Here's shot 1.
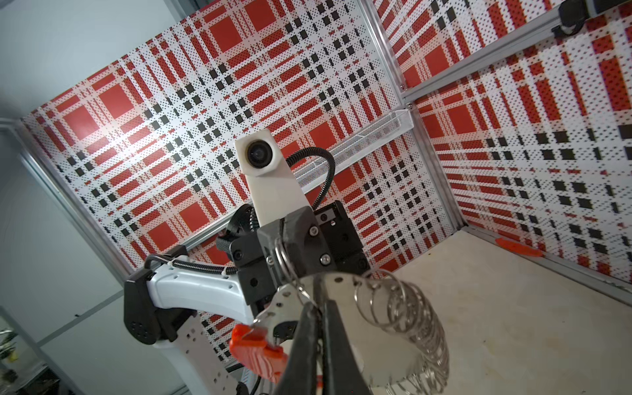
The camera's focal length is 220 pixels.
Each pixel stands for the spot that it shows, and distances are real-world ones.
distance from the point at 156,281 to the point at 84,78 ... 666 mm
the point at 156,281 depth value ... 328 mm
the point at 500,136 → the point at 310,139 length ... 489 mm
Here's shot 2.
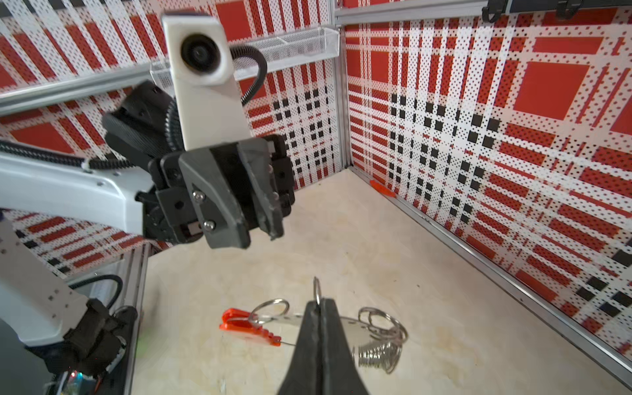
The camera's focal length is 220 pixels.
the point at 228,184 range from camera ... 130 mm
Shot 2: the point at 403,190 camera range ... 719 mm
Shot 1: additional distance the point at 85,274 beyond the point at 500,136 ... 228 mm
